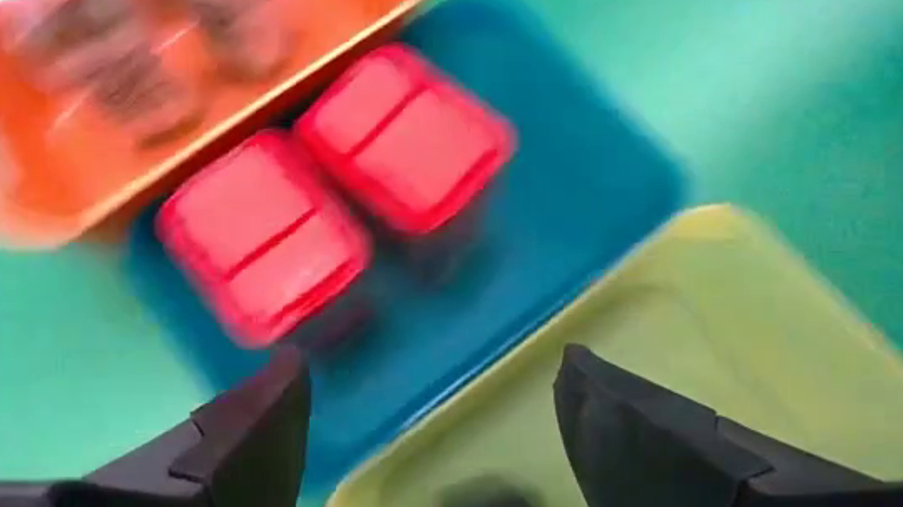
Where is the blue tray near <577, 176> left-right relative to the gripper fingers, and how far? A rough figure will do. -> right by 8 cm
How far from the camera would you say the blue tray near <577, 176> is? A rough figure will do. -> 26 cm
